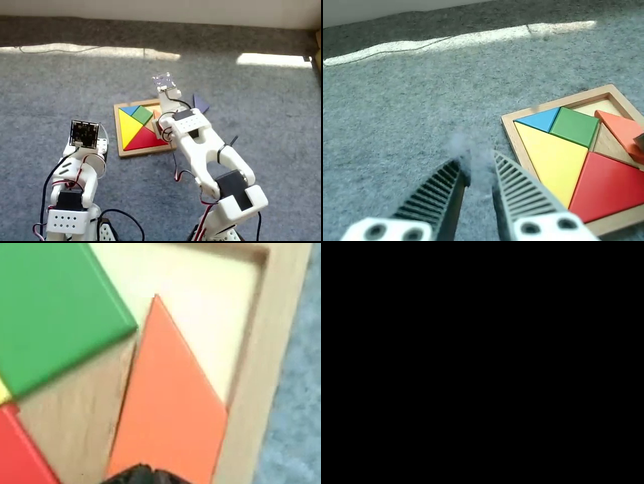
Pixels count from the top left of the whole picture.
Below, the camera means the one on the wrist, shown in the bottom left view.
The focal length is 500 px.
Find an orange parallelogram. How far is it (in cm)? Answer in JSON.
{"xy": [170, 399], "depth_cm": 12.1}
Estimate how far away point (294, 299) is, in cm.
12.1
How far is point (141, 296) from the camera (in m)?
0.127
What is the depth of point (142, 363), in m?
0.121
